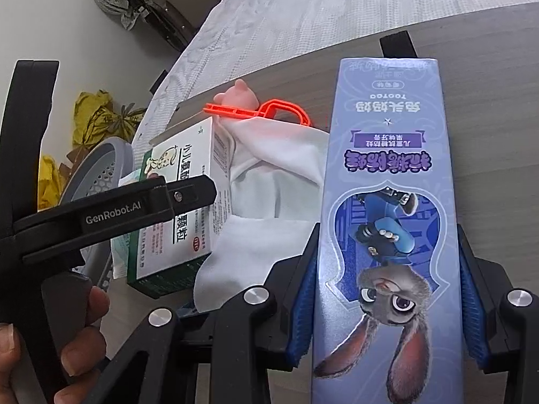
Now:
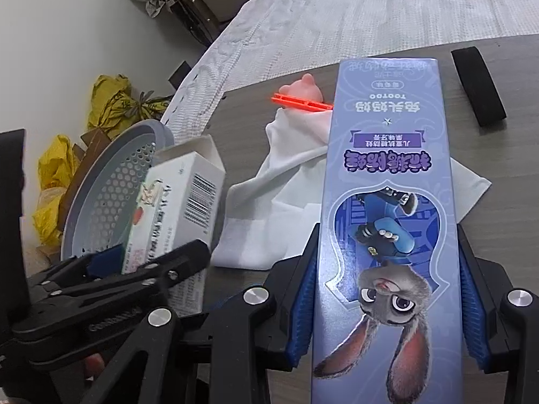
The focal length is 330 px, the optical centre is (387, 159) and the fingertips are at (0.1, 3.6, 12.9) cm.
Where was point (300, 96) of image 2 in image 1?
[231, 104]
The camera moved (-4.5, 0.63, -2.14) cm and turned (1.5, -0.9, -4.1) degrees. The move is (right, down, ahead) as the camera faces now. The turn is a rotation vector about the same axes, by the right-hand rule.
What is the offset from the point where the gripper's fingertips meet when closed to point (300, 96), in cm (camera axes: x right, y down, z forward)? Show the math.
In image 1: (231, 104)
Lens distortion: too large to triangulate
Depth: about 27.3 cm
Right of the camera: about -7.4 cm
Down from the camera: about -5.4 cm
Offset = (right, down, depth) - fingertips = (-7.4, -5.4, 27.3) - (0.1, 3.6, 12.9) = (-7.5, -9.0, 14.4) cm
Between the fingers? no
